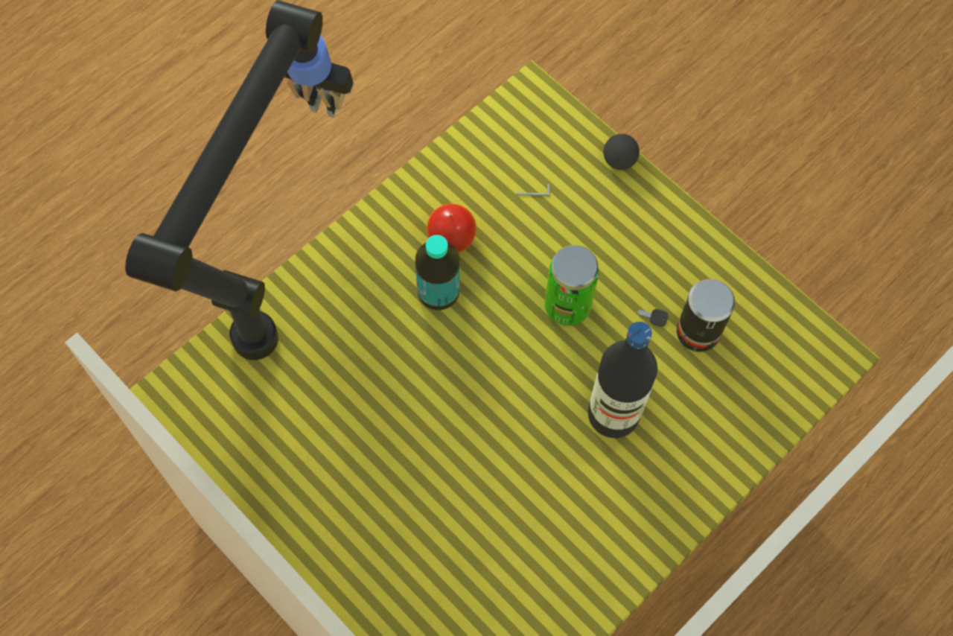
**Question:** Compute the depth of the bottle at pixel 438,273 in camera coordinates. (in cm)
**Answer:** 184 cm

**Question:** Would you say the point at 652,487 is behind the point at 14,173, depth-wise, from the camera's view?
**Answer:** no

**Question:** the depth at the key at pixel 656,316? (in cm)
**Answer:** 194 cm

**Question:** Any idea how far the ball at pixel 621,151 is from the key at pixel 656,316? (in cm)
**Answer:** 27 cm

